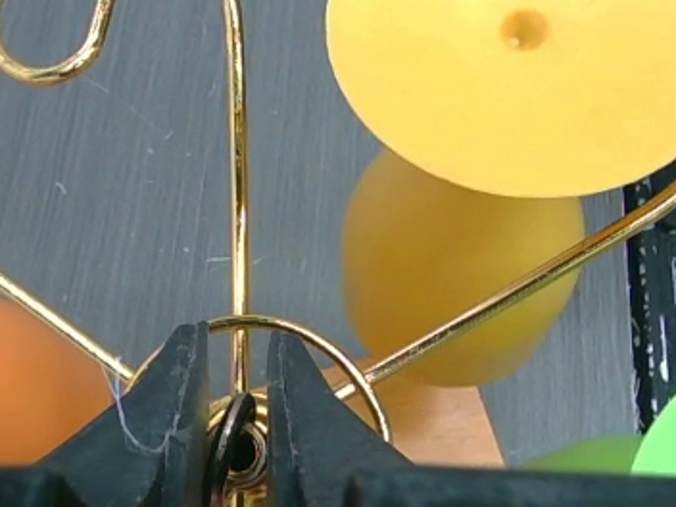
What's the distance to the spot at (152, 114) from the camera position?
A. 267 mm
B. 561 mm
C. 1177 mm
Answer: B. 561 mm
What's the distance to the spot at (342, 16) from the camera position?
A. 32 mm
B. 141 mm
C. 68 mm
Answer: B. 141 mm
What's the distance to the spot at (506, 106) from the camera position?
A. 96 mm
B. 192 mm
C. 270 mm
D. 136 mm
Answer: D. 136 mm
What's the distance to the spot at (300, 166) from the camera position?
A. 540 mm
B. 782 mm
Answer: A. 540 mm
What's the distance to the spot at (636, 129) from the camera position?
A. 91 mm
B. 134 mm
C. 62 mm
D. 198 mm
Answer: B. 134 mm
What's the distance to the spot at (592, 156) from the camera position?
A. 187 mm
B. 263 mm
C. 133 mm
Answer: C. 133 mm
